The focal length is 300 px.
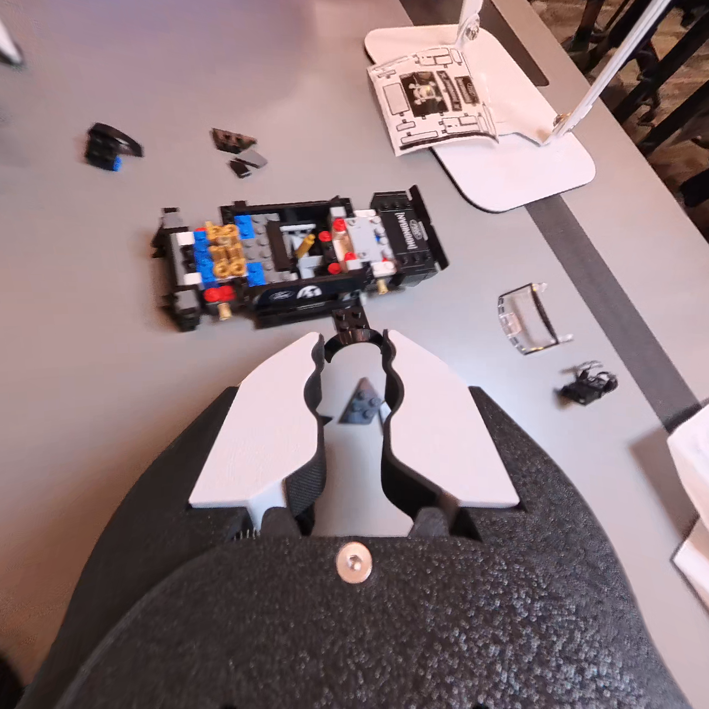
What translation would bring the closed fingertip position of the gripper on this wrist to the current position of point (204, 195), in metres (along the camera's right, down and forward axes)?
(-0.101, -0.098, 0.055)

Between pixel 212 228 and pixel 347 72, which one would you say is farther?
pixel 347 72

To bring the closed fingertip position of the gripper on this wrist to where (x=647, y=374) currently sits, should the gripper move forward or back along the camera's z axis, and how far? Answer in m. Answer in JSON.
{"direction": "forward", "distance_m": 0.088}

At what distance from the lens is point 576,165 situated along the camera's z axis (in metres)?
0.290

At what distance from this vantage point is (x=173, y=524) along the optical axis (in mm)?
59

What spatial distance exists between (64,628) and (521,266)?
28.7cm

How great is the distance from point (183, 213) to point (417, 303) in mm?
165

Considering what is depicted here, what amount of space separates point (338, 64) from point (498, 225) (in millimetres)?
207

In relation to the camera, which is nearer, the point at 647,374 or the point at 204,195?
the point at 204,195

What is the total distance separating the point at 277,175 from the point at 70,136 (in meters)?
0.130

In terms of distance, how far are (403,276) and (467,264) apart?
3.02 inches

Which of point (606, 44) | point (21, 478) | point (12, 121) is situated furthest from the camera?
point (606, 44)

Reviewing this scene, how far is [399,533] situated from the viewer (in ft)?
0.527

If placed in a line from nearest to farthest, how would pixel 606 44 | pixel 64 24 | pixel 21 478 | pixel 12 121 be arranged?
1. pixel 21 478
2. pixel 12 121
3. pixel 64 24
4. pixel 606 44

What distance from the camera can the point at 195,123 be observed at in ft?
0.709

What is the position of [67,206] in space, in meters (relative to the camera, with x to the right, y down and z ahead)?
(-0.171, -0.089, 0.178)

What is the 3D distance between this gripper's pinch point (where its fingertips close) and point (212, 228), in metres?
0.100

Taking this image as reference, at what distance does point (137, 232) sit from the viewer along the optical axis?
0.182 m

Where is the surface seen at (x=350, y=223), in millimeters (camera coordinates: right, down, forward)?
(-3, -82, 186)

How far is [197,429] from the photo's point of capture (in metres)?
0.079

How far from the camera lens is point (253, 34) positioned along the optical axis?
258 millimetres

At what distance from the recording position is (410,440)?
0.249ft

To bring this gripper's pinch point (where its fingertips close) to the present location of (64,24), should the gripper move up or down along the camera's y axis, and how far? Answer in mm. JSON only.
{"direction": "up", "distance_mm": 234}

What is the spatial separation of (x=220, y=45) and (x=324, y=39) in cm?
9.6

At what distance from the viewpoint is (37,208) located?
174mm

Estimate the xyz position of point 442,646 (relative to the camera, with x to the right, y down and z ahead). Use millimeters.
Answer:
(12, 40, 41)

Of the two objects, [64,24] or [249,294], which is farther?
[64,24]
